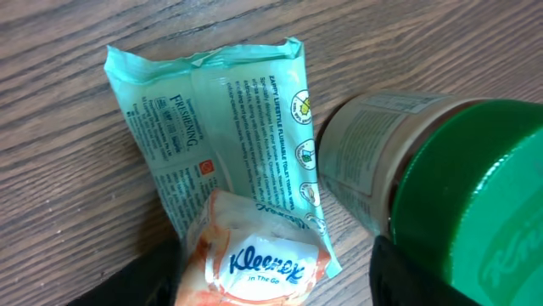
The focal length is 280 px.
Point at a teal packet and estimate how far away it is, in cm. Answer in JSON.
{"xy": [214, 104], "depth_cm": 9.9}
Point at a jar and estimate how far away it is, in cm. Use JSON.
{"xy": [430, 157], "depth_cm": 7.7}
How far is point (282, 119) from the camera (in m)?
0.10
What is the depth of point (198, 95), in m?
0.10
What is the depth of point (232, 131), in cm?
10.4
